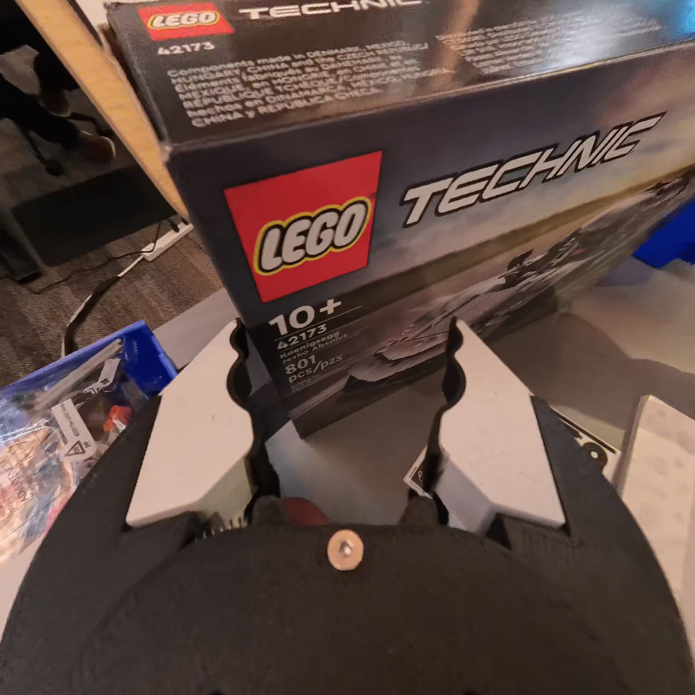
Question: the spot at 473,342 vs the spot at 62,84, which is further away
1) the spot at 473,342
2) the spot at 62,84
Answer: 2

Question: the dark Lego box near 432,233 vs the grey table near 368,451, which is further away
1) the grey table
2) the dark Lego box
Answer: 1

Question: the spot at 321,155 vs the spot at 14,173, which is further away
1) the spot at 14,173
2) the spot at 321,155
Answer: 1

